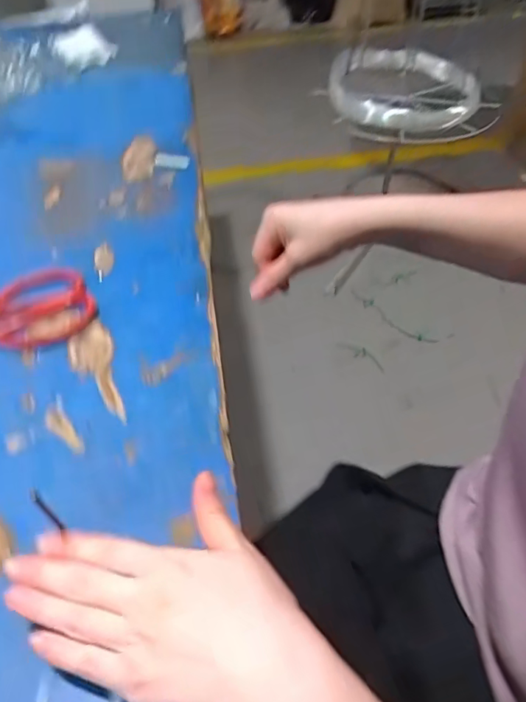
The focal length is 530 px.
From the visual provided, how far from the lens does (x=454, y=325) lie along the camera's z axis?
54.23 inches

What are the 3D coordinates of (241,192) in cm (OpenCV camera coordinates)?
(-8.0, -58.2, 196.8)

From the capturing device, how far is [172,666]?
0.791 feet

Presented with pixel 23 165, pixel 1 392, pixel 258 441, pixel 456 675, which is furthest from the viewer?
pixel 258 441

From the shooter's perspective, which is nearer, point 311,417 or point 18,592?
point 18,592

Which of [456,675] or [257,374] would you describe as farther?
[257,374]

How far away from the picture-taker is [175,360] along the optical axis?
0.44m

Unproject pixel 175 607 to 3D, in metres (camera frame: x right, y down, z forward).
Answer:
(-0.042, 0.123, 0.256)

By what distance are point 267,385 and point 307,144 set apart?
1.09 meters

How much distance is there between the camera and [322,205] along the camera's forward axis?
0.45m

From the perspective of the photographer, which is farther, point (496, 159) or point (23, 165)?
point (496, 159)

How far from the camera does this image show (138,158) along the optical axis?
0.67 metres

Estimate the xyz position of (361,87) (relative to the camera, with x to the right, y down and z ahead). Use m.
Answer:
(0.272, -0.729, 1.479)

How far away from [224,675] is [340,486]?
0.28 meters

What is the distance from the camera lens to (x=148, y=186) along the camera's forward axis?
24.95 inches

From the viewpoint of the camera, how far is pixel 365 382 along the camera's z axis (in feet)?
4.34

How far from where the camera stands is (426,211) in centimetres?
45.1

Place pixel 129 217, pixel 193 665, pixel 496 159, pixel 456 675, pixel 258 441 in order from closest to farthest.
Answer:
pixel 193 665, pixel 456 675, pixel 129 217, pixel 258 441, pixel 496 159

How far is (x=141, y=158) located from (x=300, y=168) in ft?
4.46

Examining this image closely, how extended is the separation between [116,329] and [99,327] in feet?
0.05

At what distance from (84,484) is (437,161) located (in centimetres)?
196.9

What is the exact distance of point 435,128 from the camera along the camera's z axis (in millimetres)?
1236

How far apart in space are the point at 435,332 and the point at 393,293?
16.3 cm
